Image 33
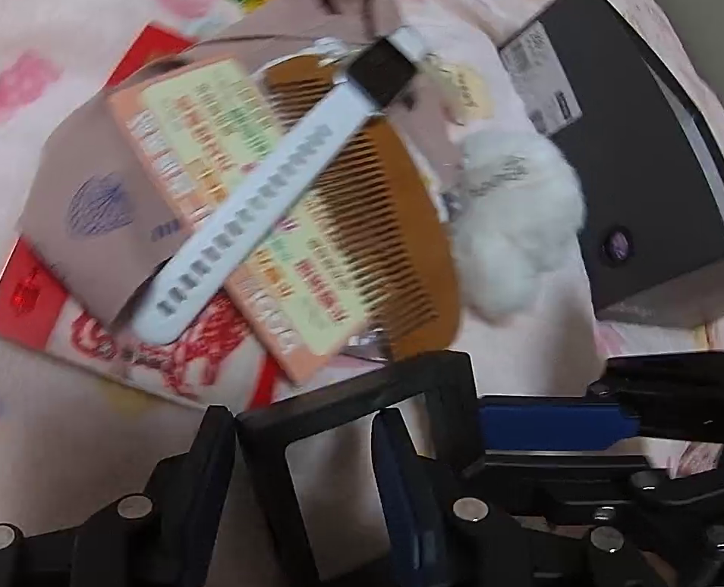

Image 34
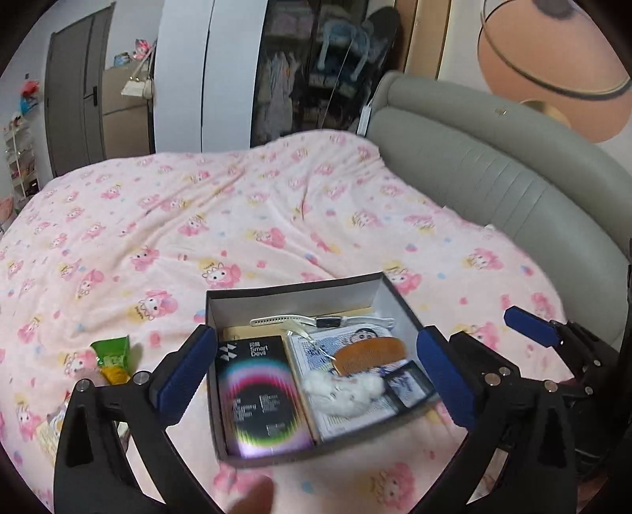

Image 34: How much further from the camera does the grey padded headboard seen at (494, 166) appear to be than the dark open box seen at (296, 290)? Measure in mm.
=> 228 millimetres
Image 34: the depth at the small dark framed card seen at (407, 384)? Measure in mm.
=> 302 millimetres
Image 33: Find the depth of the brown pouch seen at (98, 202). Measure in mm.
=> 99 millimetres
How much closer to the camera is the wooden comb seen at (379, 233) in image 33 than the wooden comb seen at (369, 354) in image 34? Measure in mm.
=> 191 millimetres
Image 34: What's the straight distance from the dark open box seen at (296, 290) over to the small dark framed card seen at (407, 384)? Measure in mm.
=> 221 millimetres
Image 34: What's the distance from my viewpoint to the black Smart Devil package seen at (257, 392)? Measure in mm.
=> 272 millimetres
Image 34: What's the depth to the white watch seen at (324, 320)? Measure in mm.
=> 389 millimetres
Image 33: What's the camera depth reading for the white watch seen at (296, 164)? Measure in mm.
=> 130 millimetres
